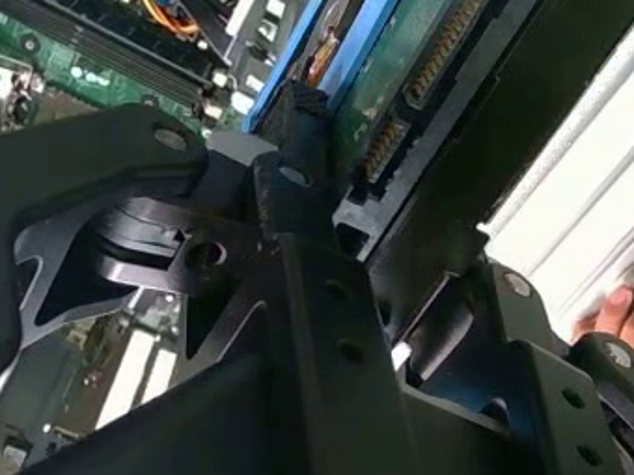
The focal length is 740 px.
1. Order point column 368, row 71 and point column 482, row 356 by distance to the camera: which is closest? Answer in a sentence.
Of the two, point column 368, row 71 and point column 482, row 356, the one nearest the camera is point column 482, row 356.
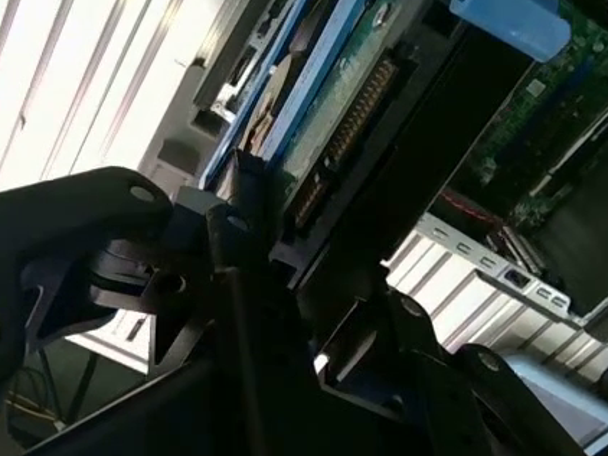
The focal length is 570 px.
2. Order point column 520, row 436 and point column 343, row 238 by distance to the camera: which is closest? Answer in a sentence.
Of the two, point column 520, row 436 and point column 343, row 238, the one nearest the camera is point column 520, row 436.
